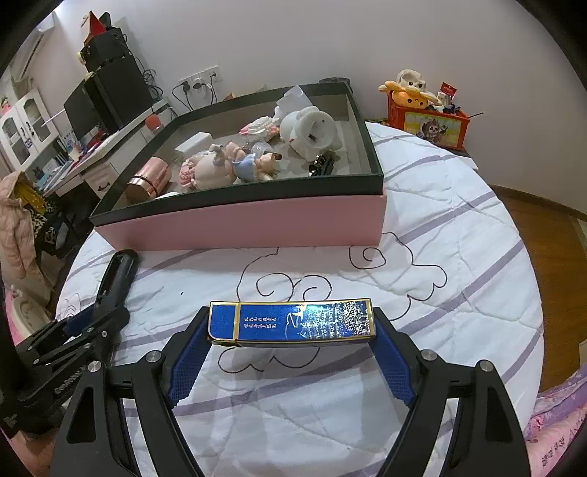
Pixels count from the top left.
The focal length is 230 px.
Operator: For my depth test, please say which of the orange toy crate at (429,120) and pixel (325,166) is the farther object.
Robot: The orange toy crate at (429,120).
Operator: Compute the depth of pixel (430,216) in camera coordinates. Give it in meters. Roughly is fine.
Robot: 0.16 m.
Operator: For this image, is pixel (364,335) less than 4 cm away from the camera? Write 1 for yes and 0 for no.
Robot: 0
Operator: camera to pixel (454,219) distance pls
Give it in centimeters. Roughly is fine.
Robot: 15 cm.
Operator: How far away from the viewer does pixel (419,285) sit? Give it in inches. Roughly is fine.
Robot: 5 in.
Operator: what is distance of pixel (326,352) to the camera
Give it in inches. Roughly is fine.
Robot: 5 in.
